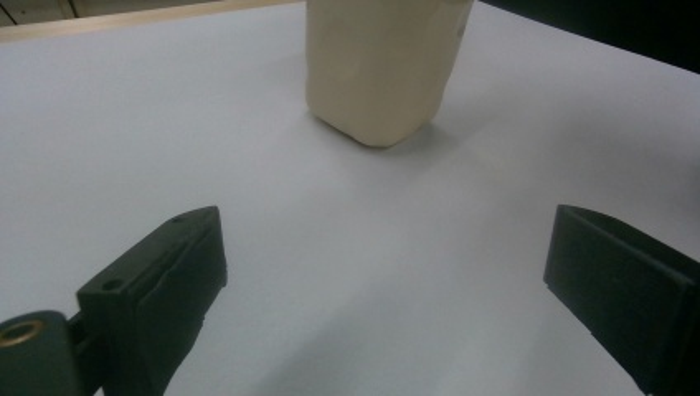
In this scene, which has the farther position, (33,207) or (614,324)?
(33,207)

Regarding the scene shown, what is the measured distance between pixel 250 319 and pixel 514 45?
436 mm

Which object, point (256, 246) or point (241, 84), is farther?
point (241, 84)

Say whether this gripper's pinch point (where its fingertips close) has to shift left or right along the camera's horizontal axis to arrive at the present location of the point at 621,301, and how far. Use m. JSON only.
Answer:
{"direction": "right", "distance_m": 0.045}

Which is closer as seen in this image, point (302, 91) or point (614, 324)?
point (614, 324)

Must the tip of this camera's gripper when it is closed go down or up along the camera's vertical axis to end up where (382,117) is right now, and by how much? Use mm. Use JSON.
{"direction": "up", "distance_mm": 57}

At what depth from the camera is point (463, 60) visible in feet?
1.24

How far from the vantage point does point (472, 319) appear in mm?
163

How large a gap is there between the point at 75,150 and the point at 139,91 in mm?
74

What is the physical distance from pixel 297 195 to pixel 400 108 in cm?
8.2

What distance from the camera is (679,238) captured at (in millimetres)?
218

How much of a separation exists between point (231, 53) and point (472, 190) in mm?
246

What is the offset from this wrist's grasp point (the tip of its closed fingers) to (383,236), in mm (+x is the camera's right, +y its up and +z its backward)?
(8, -13, -79)

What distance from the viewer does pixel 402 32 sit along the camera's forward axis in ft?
0.60

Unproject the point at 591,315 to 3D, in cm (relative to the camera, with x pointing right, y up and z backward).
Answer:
(5.5, -2.7, -8.0)

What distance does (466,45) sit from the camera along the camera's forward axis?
1.342 feet

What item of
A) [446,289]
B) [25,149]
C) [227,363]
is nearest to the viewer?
[227,363]

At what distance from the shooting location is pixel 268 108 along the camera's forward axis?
0.878 feet

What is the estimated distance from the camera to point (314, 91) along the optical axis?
240 millimetres

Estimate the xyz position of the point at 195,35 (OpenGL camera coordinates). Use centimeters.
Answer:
(-15.0, 15.8, -34.5)

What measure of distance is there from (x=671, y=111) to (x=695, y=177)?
4.59 inches

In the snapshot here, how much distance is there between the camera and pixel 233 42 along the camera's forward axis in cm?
34.5

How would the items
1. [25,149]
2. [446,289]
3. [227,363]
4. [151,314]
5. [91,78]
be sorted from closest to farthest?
1. [151,314]
2. [227,363]
3. [446,289]
4. [25,149]
5. [91,78]

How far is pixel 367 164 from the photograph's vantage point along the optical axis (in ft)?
0.77

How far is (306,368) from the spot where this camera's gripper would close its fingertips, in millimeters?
70

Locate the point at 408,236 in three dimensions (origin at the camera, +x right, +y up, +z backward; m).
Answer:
(0.032, -0.021, -0.194)

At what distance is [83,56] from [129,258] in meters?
0.32
